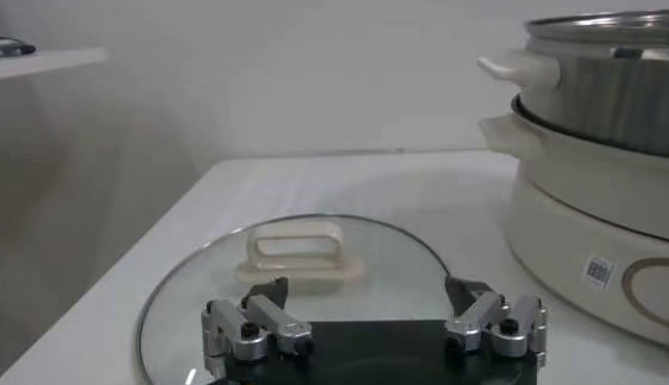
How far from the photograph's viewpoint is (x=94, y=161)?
30.15 inches

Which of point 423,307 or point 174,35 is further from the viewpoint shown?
point 174,35

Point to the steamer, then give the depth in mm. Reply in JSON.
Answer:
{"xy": [629, 90], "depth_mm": 235}

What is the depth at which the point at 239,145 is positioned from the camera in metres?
0.725

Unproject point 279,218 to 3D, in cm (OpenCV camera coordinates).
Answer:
(-7.0, 3.3, 50.4)

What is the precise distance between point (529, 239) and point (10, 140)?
0.914m

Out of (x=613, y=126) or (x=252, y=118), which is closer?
(x=613, y=126)

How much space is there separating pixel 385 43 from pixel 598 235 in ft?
1.501

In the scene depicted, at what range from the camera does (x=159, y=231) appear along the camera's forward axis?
1.652 ft

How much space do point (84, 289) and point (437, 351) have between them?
99.0 centimetres

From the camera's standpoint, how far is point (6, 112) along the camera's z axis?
741 mm

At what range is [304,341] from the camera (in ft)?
0.489

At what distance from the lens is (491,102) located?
25.59 inches

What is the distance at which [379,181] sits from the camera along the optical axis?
23.35 inches

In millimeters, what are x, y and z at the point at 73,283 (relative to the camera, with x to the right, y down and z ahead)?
(-597, 208, 904)

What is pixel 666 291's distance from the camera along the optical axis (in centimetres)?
25.3

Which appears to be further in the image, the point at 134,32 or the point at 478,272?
the point at 134,32

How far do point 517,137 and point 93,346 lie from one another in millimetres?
395
